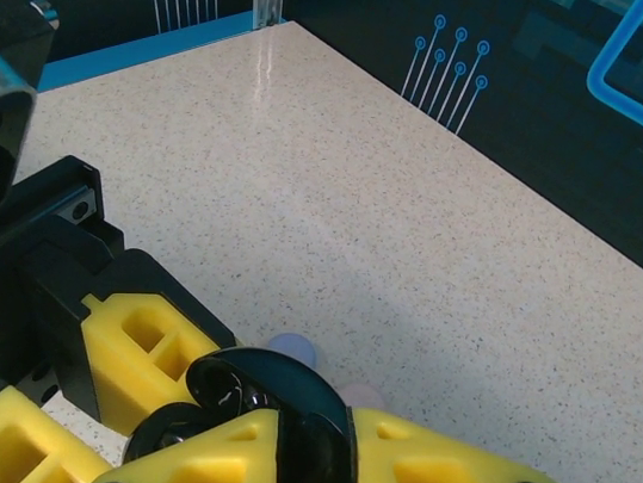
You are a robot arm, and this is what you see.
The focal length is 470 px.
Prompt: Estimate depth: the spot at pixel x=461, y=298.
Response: Roughly 19.9in

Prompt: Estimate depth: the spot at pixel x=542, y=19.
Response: Roughly 21.8in

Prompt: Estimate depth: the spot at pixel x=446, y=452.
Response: Roughly 2.7in

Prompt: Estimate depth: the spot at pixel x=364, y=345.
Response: Roughly 17.8in

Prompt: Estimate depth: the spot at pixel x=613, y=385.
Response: Roughly 18.4in

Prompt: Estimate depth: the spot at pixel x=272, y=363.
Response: Roughly 4.0in

